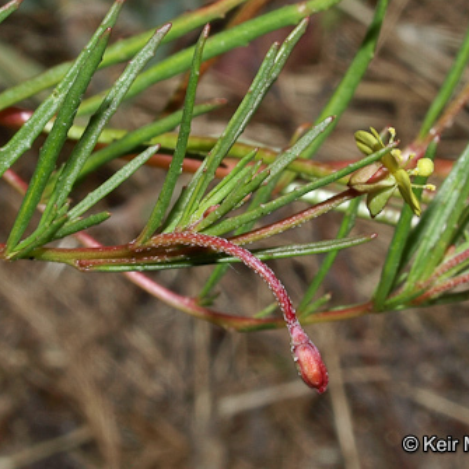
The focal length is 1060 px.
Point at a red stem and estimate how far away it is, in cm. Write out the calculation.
Position in the image: (279, 291)
Endpoints: (188, 231), (328, 382)
Apparent size = sqrt((328 - 188)^2 + (382 - 231)^2) = 206 px
Real size: about 1.4 cm
Depth = focal length * real size / apparent size = 1060 * 1.4 / 206 = 7.2 cm
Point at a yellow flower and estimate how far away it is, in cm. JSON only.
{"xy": [392, 177], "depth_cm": 7.8}
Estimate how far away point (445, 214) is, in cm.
10.0
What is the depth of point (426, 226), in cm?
10.1
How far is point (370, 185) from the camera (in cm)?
7.8
